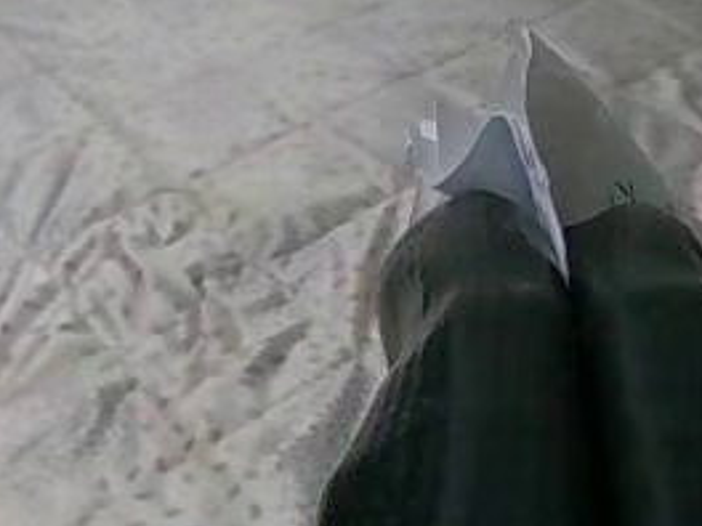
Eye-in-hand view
Operator: Does the camera see the surface at (190,118) at a greater distance than the surface at (514,290)?
Robot: Yes
Operator: hey which is further back, the surface at (573,11) or the surface at (471,160)
Robot: The surface at (573,11)
Operator: Along the viewing direction, how far away is the surface at (448,304)?
Robot: 2.9 inches
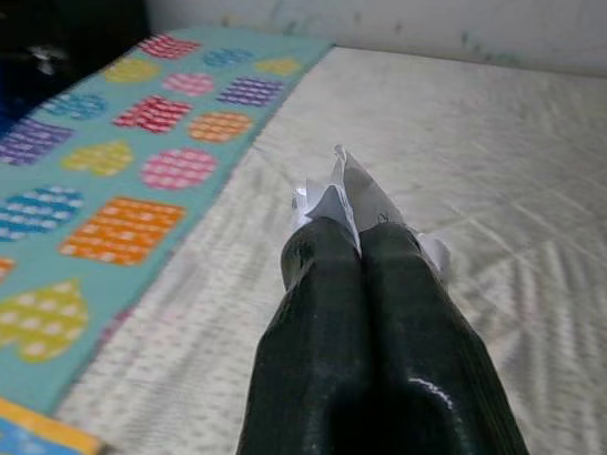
Operator: Does the camera see the surface at (123,113) at a greater distance than the surface at (312,236)?
Robot: Yes
Operator: hey which is further back, the surface at (271,228) or the surface at (21,408)
Robot: The surface at (271,228)
Operator: Along the viewing direction, how far away is the surface at (29,334)?
Robot: 21.0 inches
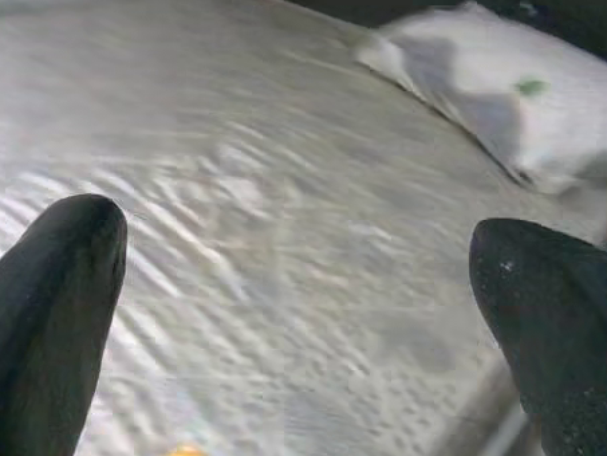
Operator: Does the camera see the surface at (106,283) at a greater distance than the surface at (452,325)?
Robot: No
Operator: hey which is further back, the surface at (126,348) or the surface at (172,279)
Robot: The surface at (172,279)
Operator: Along the viewing direction, how far away is the surface at (141,129)?
Robot: 34.1 inches
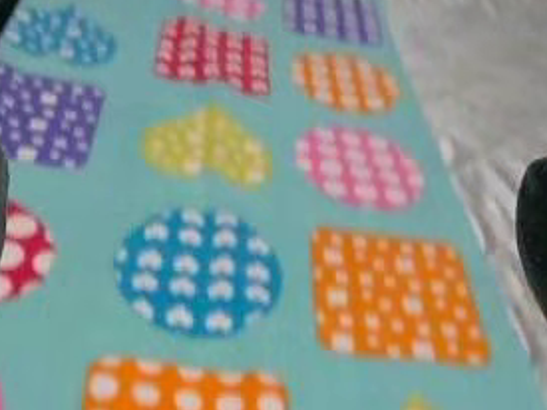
Operator: Does the camera see the surface at (339,90) at a greater distance than the surface at (277,225)?
Robot: Yes
Operator: hey which is further back, the surface at (158,359) or the surface at (315,158)
Robot: The surface at (315,158)
Operator: Along the viewing direction, how far away is the surface at (138,309)?
Robot: 22.6 inches
